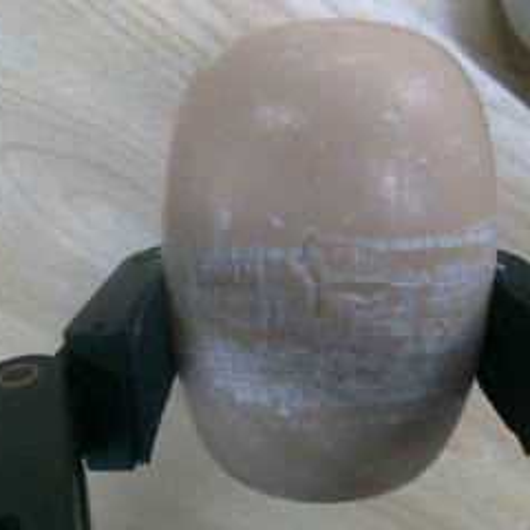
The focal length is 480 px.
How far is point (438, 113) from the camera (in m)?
0.067
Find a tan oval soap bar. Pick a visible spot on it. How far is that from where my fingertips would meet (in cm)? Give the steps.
Where the fingertips would meet: at (330, 292), depth ≈ 11.2 cm
Tan oval soap bar: at (330, 197), depth ≈ 6.6 cm
Ahead = object depth − fingertip depth = 6.6 − 11.2 = -4.6 cm
Right of the fingertips ≈ -0.4 cm
Down from the fingertips ≈ -1.6 cm
Straight-line distance = √(ahead² + right² + down²) = √((-4.6)² + (-0.4)² + (-1.6)²) = 4.9 cm
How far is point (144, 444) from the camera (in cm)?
7.2
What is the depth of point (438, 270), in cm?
7.1
